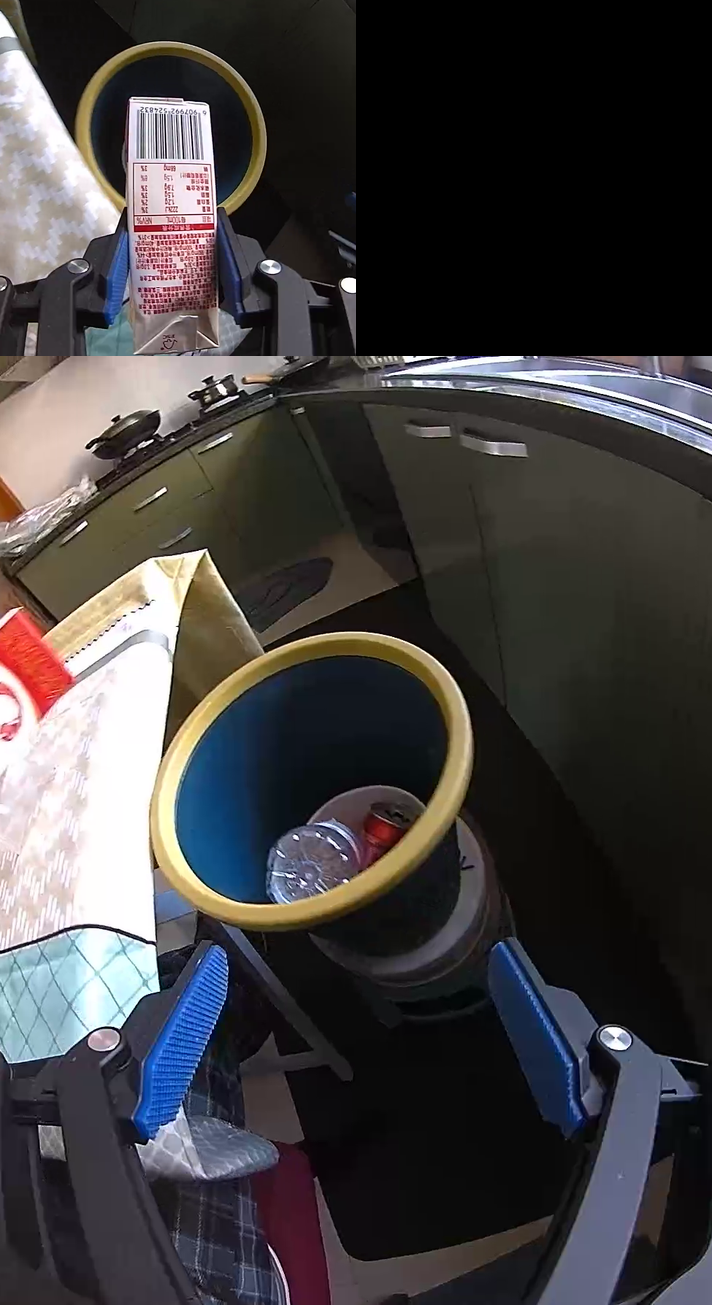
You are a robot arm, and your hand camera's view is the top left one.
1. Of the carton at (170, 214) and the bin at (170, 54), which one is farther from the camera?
bin
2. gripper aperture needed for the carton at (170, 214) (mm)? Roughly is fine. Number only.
34
